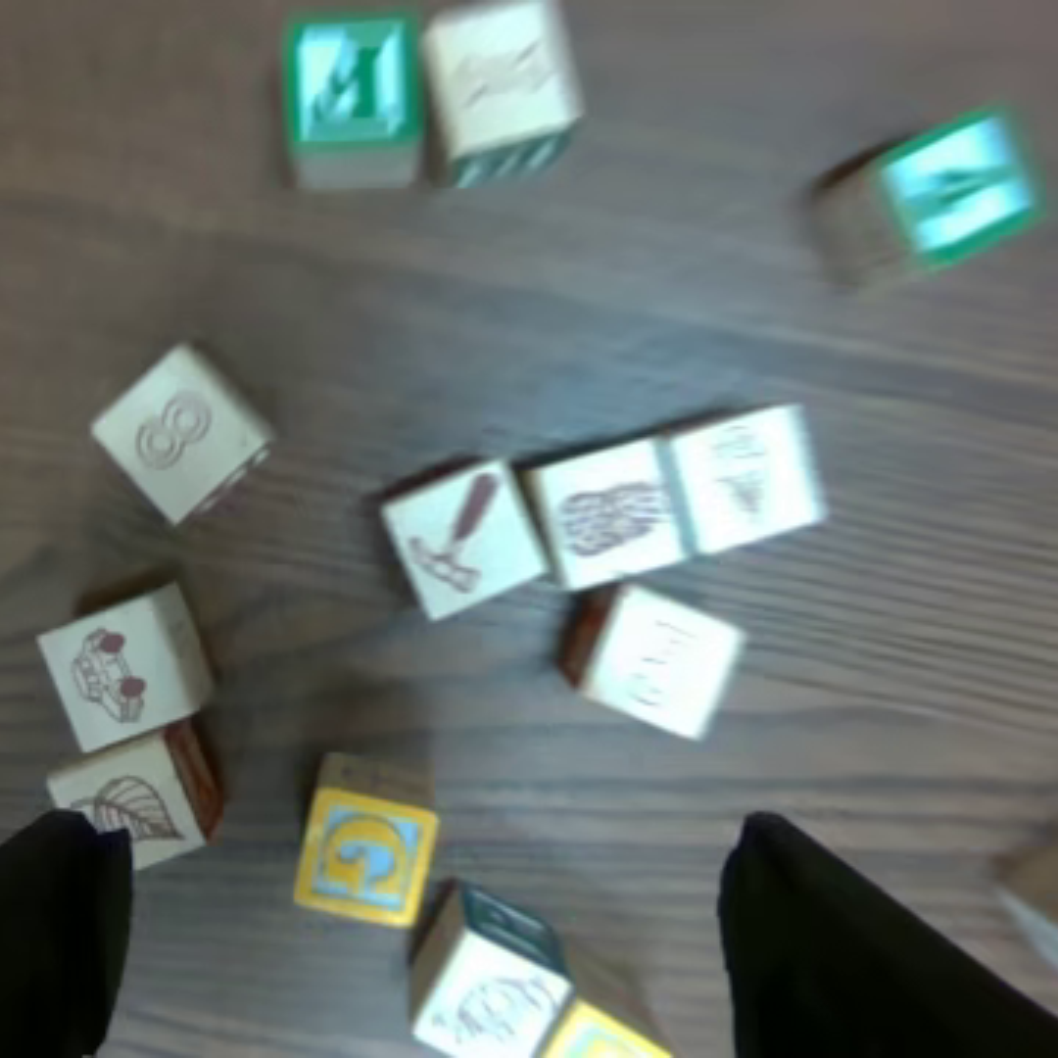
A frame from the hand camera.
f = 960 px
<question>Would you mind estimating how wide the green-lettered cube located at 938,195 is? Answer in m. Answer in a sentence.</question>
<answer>The green-lettered cube located at 938,195 is roughly 0.030 m across.</answer>
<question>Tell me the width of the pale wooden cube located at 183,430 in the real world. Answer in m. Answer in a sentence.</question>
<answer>The pale wooden cube located at 183,430 is roughly 0.033 m across.</answer>
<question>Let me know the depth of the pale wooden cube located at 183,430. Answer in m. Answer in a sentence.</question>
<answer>By my estimate, the pale wooden cube located at 183,430 is 0.224 m from the camera.</answer>
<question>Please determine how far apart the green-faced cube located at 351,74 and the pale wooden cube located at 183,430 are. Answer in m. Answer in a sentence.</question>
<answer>The segment joining the green-faced cube located at 351,74 and the pale wooden cube located at 183,430 has a length of 0.091 m.</answer>
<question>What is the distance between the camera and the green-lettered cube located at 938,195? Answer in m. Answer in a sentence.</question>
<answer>Seen from the camera, the green-lettered cube located at 938,195 lies at a depth of 0.221 m.</answer>
